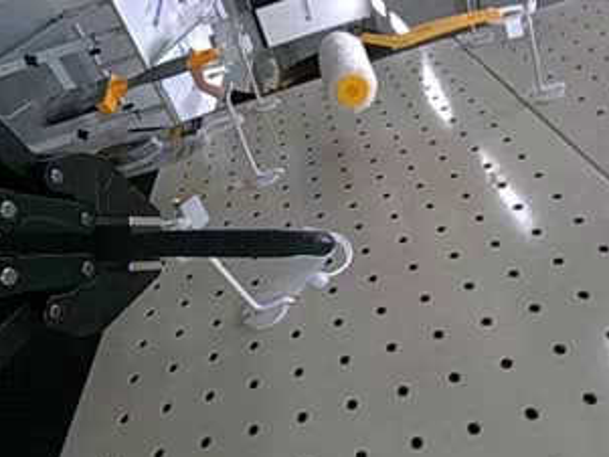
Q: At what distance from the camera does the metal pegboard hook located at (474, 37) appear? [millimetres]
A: 571 mm
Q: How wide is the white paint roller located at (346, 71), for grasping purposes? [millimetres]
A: 36 mm
